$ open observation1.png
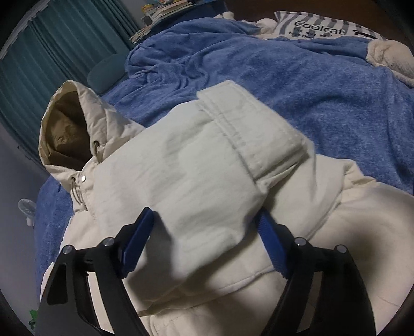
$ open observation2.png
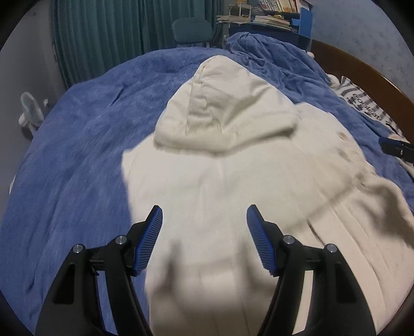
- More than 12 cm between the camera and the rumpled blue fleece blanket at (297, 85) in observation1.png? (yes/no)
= yes
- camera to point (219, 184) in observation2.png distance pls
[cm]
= 19.8
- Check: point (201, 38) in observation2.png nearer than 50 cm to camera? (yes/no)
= no
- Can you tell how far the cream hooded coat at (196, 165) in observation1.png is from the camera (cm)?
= 11.1
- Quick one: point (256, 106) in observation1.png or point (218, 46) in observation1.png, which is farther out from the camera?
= point (218, 46) in observation1.png
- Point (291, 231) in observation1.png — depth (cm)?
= 9.4
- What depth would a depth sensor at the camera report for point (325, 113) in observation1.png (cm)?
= 15.3
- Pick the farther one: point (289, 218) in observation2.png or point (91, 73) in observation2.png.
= point (91, 73) in observation2.png
